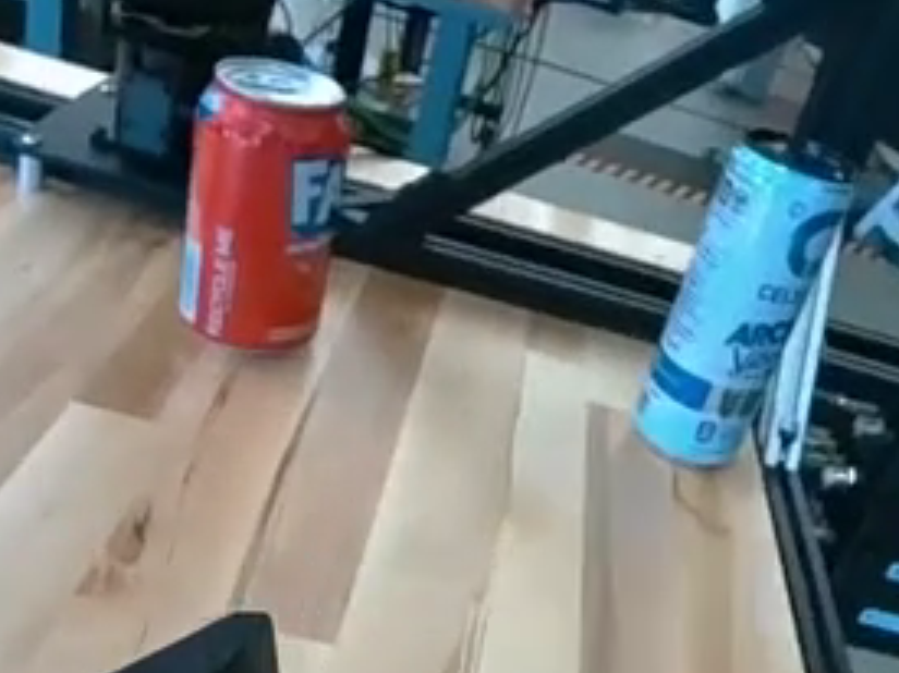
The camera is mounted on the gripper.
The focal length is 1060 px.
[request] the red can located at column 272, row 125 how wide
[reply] 6.3 centimeters
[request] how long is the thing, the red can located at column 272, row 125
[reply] 12.8 centimeters
